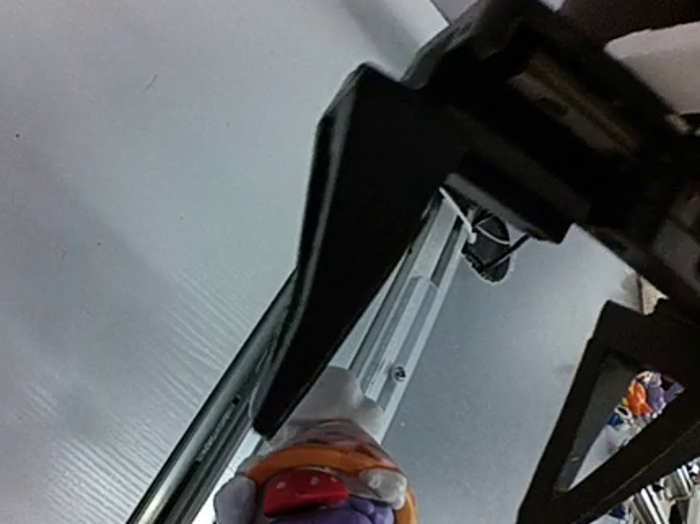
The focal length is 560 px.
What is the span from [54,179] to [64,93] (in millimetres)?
54

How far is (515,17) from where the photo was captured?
8.7 centimetres

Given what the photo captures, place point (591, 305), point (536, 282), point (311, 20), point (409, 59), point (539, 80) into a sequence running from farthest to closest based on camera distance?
1. point (591, 305)
2. point (536, 282)
3. point (409, 59)
4. point (311, 20)
5. point (539, 80)

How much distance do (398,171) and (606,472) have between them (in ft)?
0.326

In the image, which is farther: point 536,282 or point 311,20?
point 536,282

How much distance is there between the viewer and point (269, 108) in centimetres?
37.4

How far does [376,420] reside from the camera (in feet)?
0.531

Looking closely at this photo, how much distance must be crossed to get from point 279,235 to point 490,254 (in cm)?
22.3

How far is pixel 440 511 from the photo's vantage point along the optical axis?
0.378 meters

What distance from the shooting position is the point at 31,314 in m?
0.234

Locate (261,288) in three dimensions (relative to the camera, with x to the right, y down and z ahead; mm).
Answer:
(-53, 16, 331)

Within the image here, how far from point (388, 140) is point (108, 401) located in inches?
8.76

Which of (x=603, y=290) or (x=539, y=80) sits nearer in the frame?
(x=539, y=80)

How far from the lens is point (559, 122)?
0.102 metres

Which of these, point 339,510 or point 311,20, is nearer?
point 339,510

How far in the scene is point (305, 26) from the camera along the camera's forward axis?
42.4 centimetres

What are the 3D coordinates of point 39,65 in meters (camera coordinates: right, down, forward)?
(-0.171, -0.113, 0.264)

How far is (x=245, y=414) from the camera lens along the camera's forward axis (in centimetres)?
29.4

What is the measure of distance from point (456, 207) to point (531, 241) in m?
0.141

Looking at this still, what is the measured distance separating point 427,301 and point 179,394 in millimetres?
206

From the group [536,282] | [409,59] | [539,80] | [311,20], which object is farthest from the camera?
[536,282]

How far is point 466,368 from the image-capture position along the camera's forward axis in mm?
436

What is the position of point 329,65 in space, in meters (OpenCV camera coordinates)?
(-0.015, -0.159, 0.430)
